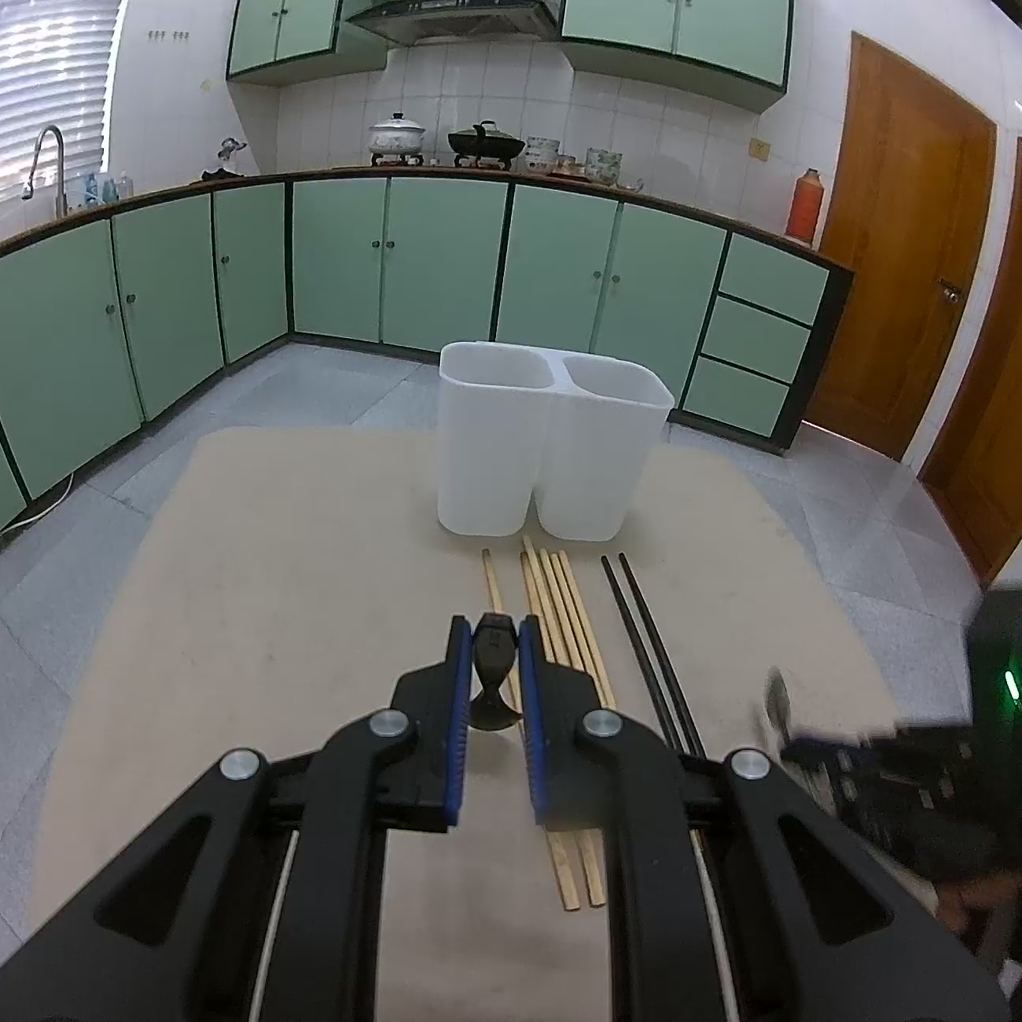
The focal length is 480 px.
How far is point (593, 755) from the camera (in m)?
0.074
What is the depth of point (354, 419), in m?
1.474
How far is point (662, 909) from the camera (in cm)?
4.1
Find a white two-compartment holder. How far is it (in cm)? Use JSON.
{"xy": [555, 439], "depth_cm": 30.4}
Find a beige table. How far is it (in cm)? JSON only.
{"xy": [255, 590], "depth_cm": 28.8}
